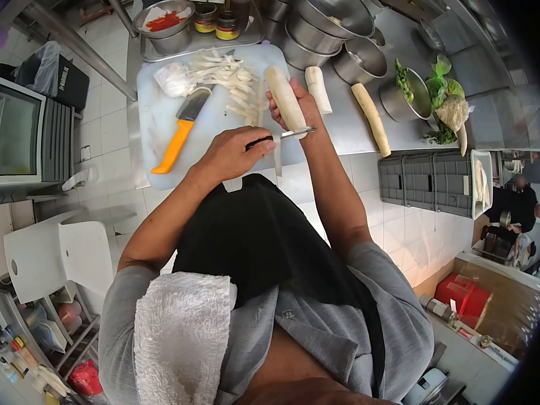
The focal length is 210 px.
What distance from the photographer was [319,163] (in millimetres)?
372

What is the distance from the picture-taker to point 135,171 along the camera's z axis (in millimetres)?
443

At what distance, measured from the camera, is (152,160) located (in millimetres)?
420

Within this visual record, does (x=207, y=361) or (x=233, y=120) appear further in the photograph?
(x=233, y=120)

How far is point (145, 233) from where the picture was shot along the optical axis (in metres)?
0.30

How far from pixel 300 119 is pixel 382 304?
0.32m

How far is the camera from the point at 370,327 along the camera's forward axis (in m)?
0.17

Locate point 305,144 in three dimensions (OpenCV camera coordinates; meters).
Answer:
(0.071, -0.111, 0.390)

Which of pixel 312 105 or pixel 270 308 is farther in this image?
pixel 312 105

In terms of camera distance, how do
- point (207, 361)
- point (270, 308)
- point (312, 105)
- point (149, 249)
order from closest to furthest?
point (207, 361) → point (270, 308) → point (149, 249) → point (312, 105)

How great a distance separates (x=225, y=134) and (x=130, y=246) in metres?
0.26

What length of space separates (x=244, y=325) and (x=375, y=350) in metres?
0.14

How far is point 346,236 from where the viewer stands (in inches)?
14.09

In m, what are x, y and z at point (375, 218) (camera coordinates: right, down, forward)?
(0.891, 0.126, 1.575)

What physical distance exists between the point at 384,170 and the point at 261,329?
1.61 meters

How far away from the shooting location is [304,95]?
0.37 m

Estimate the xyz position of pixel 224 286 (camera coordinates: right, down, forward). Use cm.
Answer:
(-3.8, 7.3, 16.8)

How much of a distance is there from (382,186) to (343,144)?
117.4 cm

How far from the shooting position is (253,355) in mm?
139

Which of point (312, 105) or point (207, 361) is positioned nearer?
point (207, 361)

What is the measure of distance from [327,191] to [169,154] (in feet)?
1.10

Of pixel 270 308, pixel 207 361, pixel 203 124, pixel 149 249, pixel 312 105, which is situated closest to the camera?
pixel 207 361

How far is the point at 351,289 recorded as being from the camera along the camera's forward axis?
0.21 m
